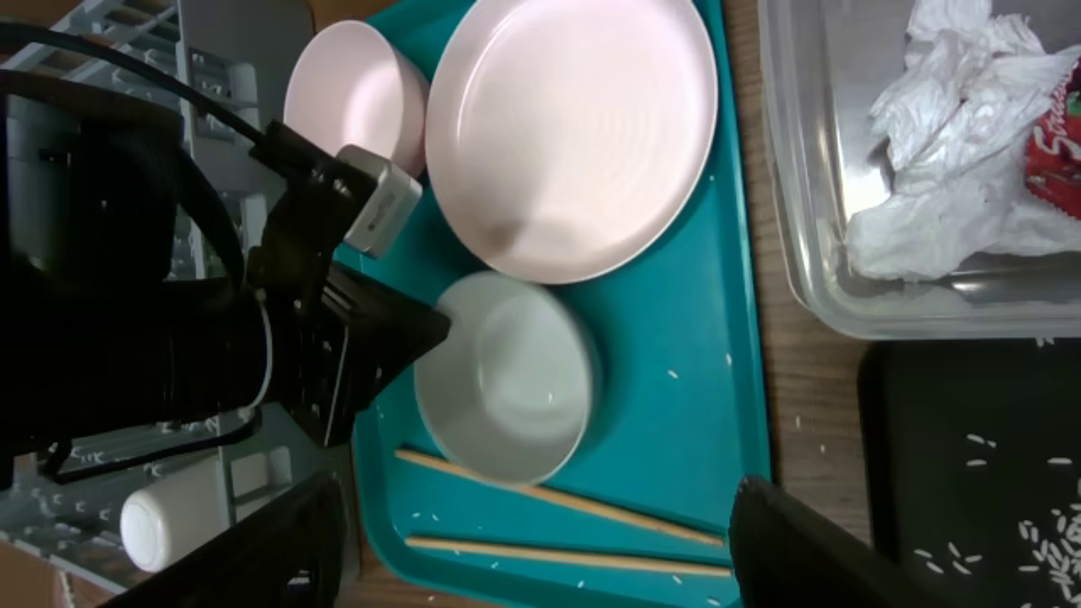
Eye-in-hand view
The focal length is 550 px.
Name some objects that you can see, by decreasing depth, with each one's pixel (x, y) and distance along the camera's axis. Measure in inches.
- gray dish rack: [242, 54]; 15.6 in
- white cup: [166, 521]; 14.6 in
- wooden chopstick: [549, 495]; 13.7 in
- wooden chopstick: [608, 561]; 13.0 in
- teal tray: [679, 421]; 12.0 in
- clear plastic bin: [825, 63]; 10.1 in
- black tray: [965, 443]; 9.5 in
- crumpled white tissue: [956, 124]; 7.6 in

